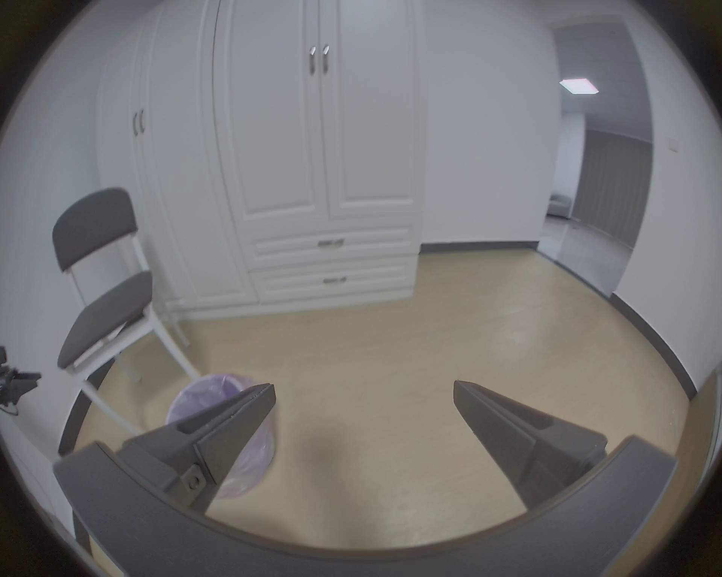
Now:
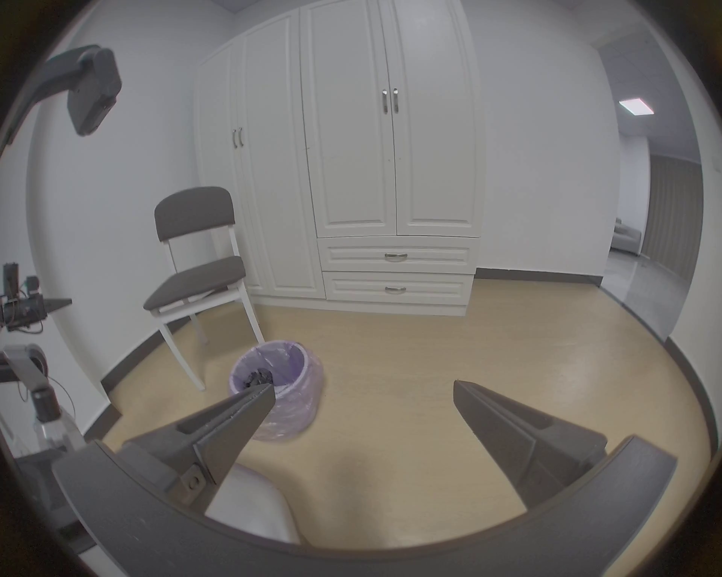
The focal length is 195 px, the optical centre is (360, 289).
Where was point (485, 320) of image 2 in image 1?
[434, 299]
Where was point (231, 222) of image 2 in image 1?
[134, 229]
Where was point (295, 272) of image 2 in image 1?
[217, 276]
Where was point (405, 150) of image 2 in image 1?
[334, 118]
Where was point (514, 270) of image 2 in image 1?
[454, 242]
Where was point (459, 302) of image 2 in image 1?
[405, 284]
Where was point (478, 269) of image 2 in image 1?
[422, 246]
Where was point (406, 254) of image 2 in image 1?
[343, 240]
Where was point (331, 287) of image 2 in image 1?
[262, 287]
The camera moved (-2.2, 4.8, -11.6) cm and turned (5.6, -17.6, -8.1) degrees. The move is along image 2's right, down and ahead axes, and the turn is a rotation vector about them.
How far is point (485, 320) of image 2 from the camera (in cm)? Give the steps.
In image 1: (434, 299)
Lens distortion: too large to triangulate
Depth by eye ~ 95.4 cm
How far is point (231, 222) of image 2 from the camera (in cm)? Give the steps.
In image 1: (134, 229)
Lens distortion: too large to triangulate
Depth by eye ~ 81.4 cm
